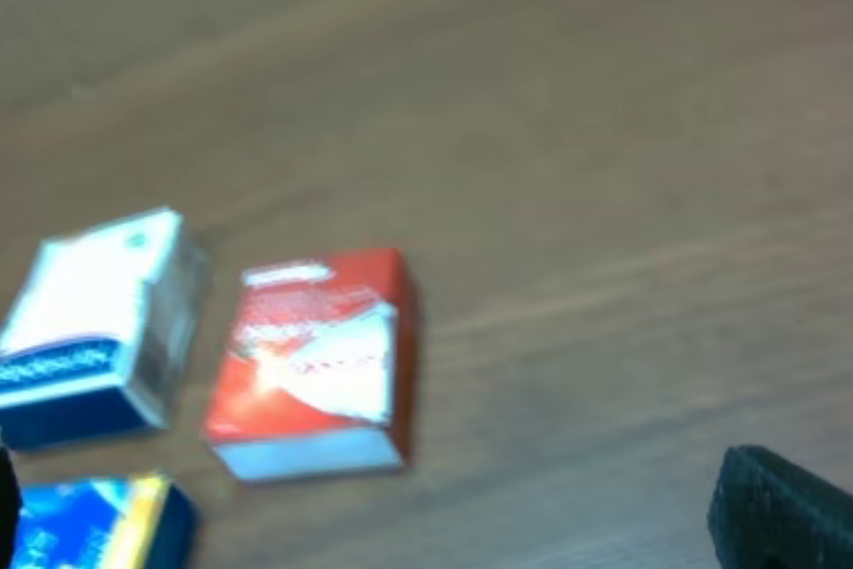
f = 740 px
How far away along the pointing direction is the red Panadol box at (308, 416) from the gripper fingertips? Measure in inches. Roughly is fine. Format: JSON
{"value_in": 5}
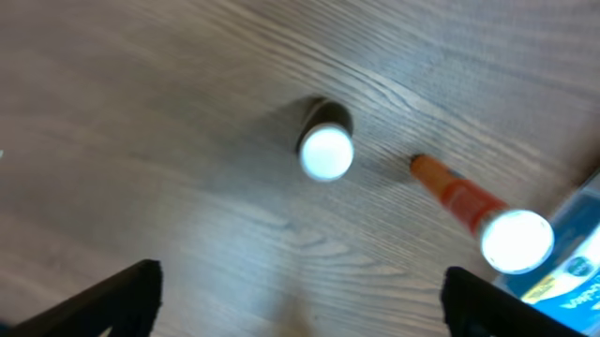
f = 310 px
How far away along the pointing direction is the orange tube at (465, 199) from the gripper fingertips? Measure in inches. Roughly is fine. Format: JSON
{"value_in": 4}
